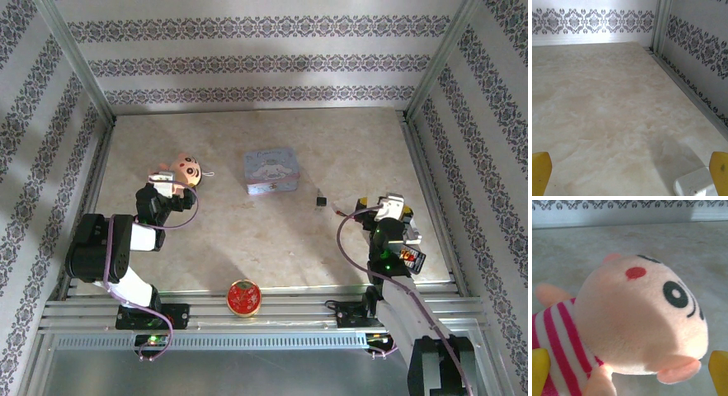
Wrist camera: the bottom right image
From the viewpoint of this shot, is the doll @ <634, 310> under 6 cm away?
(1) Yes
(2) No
2
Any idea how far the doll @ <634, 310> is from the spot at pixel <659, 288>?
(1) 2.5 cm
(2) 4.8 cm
1
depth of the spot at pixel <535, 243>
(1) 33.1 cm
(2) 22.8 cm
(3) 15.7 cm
1
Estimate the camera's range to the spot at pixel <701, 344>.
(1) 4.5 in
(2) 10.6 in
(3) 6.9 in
1
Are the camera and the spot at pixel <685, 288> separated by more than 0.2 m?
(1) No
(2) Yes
1
